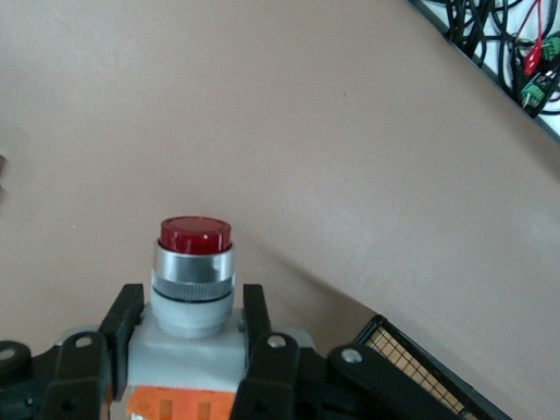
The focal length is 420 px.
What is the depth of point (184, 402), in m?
0.132
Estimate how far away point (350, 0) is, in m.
0.437
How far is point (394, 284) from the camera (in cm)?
47.4
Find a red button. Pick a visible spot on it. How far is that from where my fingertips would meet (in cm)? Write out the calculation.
Where the fingertips would meet: at (191, 322), depth: about 16.4 cm
Red button: at (194, 235), depth: about 13.5 cm
Forward = object depth - fingertip depth = 13.5 - 16.4 = -2.9 cm
Right of the fingertips: about 0.3 cm
Down from the fingertips: about -3.9 cm
Total distance = sqrt(forward^2 + right^2 + down^2) = sqrt((-2.9)^2 + 0.3^2 + (-3.9)^2) = 4.9 cm
